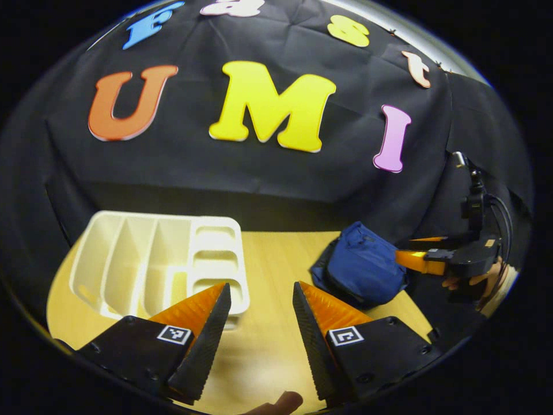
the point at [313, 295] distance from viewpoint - 4.5in
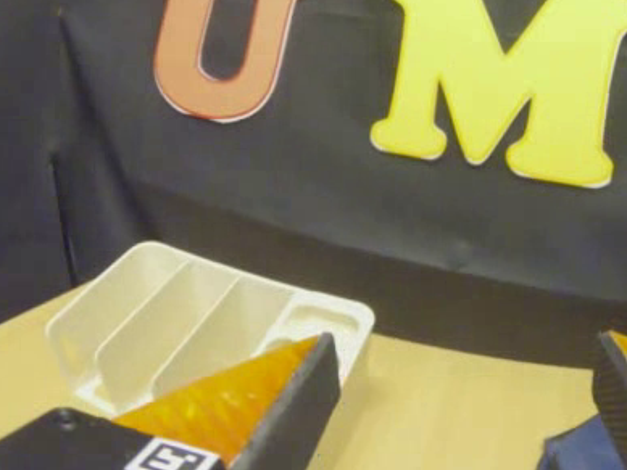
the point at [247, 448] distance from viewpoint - 3.9in
